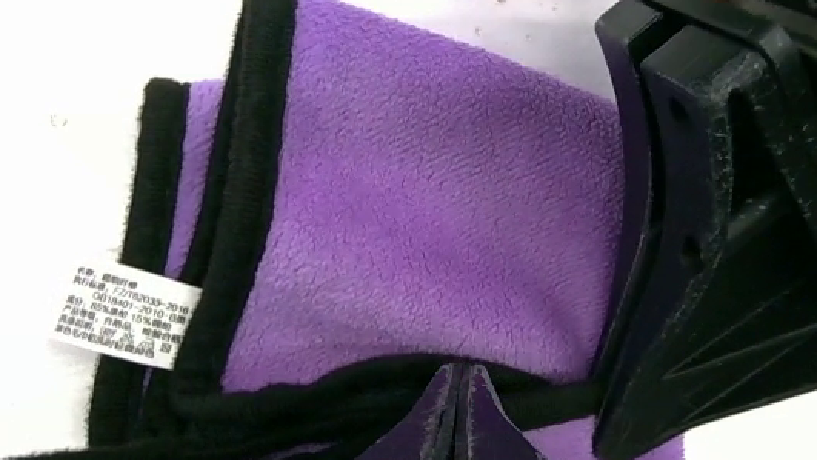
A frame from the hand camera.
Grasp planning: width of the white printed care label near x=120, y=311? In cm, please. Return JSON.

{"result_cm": 2.0}

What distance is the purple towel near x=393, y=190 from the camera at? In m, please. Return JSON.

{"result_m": 0.145}

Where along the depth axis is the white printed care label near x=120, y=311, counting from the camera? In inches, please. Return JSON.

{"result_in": 5.3}

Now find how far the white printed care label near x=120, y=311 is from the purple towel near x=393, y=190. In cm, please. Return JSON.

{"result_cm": 6.8}

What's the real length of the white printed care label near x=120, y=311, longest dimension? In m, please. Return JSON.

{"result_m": 0.028}

